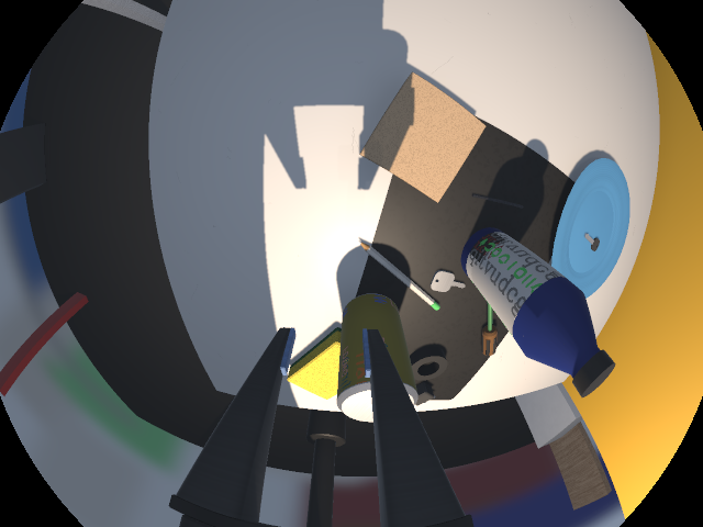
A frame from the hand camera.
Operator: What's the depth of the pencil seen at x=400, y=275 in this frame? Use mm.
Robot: 238 mm
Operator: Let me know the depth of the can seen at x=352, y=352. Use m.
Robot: 0.184 m
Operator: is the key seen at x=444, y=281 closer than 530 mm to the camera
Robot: yes
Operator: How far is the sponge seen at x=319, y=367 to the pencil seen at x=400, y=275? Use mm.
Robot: 155 mm
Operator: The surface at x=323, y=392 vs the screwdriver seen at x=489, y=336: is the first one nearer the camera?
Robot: no
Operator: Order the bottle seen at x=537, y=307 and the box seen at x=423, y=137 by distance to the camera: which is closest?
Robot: the bottle
